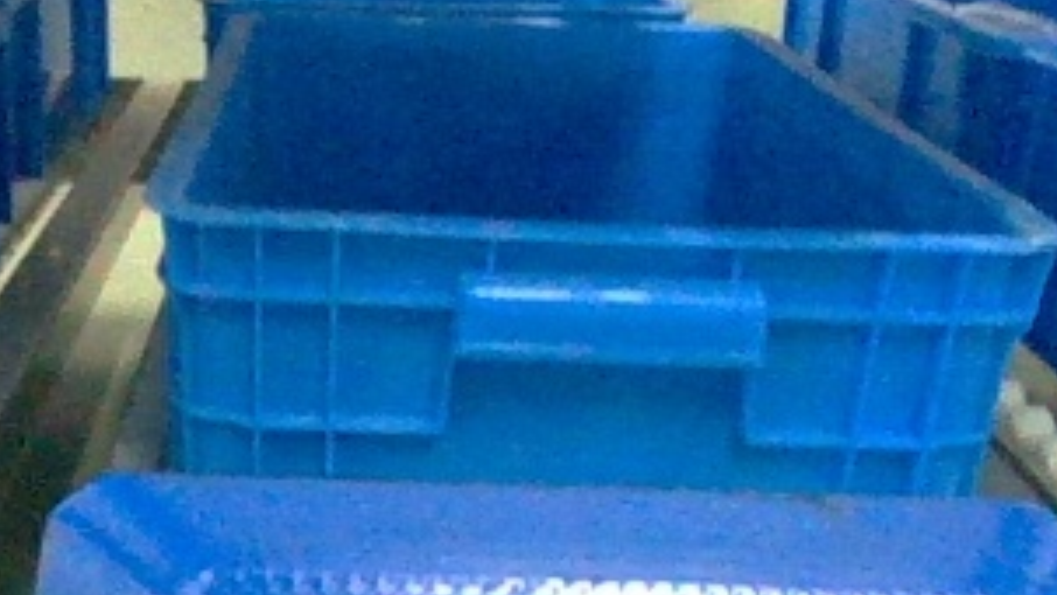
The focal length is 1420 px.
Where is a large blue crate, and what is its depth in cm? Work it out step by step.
Position in the image: (670, 316)
Endpoints: (168, 240), (1046, 266)
Apparent size = √((1046 − 168)² + (266 − 240)²) = 878 px
Actual size ≈ 30.2 cm
Depth = focal length × actual size / apparent size = 1420 × 30.2 / 878 = 48.8 cm
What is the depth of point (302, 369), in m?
0.498
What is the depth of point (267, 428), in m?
0.507
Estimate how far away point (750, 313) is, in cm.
47.4
